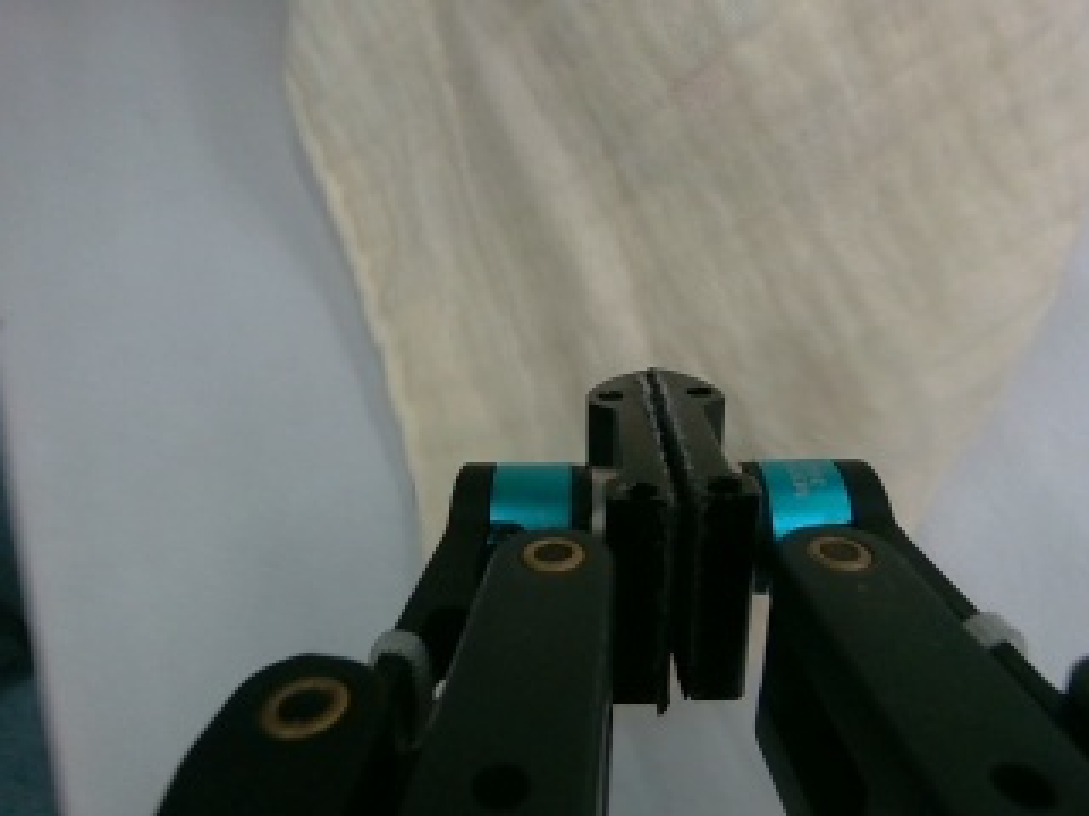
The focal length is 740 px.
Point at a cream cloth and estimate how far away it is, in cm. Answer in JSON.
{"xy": [750, 195], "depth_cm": 15.8}
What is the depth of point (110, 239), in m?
0.17
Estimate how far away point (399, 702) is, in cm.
5.7
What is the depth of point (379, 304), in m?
0.15
